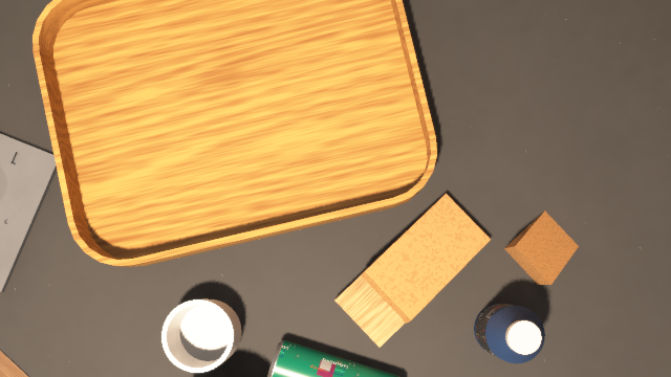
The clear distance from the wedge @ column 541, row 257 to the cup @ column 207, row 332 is 29.0 cm.
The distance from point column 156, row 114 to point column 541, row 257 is 43.2 cm.
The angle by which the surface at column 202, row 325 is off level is 0°.
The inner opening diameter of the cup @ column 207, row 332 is 6.2 cm.
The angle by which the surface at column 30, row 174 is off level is 0°.
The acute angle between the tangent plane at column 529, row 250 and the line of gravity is 42°.
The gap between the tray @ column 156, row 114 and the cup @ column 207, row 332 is 4.9 cm.
